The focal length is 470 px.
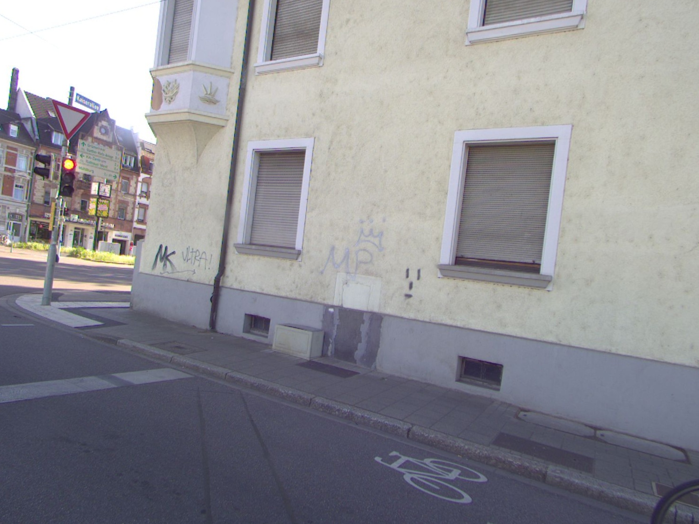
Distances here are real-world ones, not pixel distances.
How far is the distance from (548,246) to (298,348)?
393 cm

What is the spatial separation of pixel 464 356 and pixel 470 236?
5.47ft

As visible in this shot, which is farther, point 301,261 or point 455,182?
point 301,261

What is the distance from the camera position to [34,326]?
7741 millimetres

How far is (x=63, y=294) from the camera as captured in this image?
39.4 ft

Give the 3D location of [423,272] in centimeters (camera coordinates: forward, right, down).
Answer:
(705, 110, 16)

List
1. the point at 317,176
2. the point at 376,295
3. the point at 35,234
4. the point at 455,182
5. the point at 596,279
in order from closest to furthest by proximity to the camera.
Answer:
the point at 596,279
the point at 455,182
the point at 376,295
the point at 317,176
the point at 35,234

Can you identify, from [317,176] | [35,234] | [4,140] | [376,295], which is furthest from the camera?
[35,234]

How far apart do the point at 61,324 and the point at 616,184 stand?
356 inches

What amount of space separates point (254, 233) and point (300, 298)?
1.67 m

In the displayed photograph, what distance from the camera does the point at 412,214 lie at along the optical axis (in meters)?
7.17

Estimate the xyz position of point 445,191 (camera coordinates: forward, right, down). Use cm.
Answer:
(696, 141, -101)

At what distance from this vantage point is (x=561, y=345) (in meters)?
6.06

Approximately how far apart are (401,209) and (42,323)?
660cm

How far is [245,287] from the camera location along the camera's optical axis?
8697 millimetres

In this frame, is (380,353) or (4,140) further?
(4,140)

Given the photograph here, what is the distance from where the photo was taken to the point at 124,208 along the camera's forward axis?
63922mm

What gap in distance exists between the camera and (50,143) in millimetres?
54692

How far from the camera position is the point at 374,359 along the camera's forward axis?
284 inches

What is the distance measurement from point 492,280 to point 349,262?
2307mm

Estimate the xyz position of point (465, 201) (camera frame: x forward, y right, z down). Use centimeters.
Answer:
(698, 170, -85)

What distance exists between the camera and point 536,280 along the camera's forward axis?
20.2ft

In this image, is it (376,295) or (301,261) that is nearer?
(376,295)
